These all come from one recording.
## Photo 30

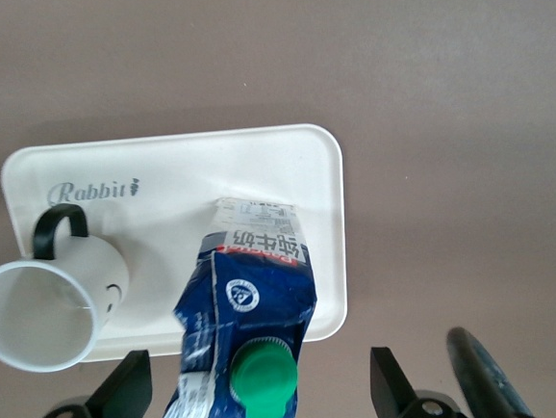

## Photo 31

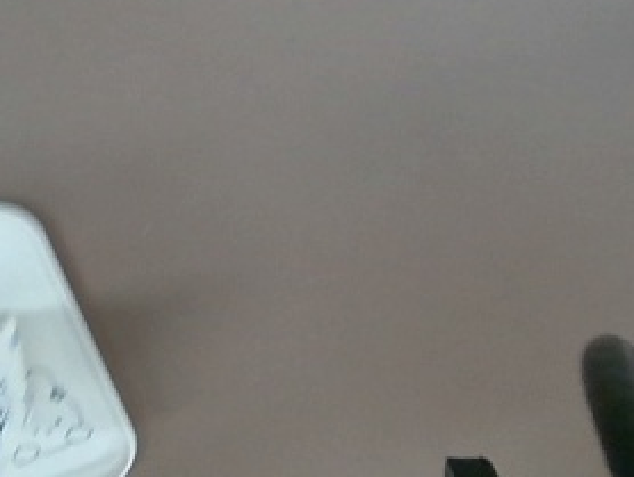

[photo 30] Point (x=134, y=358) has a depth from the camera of five inches.
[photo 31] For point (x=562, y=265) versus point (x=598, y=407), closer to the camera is point (x=598, y=407).
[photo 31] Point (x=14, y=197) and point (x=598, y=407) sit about twenty inches from each other.
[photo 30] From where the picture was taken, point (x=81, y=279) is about eleven inches away.
